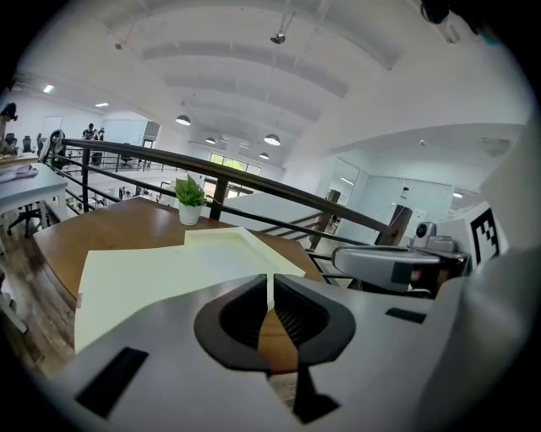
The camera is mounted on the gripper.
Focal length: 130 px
Assess if the point at (x=308, y=239) is at a larger distance from the camera than the point at (x=199, y=271). Return a boolean.

True

Assess if the folder at (x=168, y=261) is at a larger distance from the camera than the point at (x=203, y=129). Return a boolean.

False

Assess if the point at (x=297, y=258) is at a larger distance from the camera than the point at (x=368, y=191). Return a boolean.

False

Assess if the point at (x=357, y=170) is at a larger distance from the camera than the point at (x=307, y=293). Return a boolean.

True

What is the direct line distance between the folder at (x=168, y=261) and the point at (x=199, y=271)?

Roughly 0.3 ft in a straight line.

Based on this photo, what's the distance between the point at (x=307, y=293) and the point at (x=308, y=239)?

8.9 ft

Next, the distance between the point at (x=368, y=191) and the point at (x=203, y=129).

About 23.0 ft apart.

